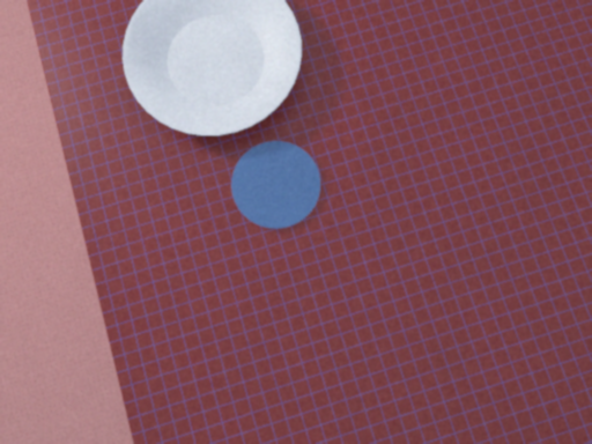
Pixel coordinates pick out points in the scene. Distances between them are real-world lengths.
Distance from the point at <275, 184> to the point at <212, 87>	0.126 m
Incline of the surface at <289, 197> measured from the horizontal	0°
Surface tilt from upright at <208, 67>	90°
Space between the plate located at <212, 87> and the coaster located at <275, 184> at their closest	0.024 m
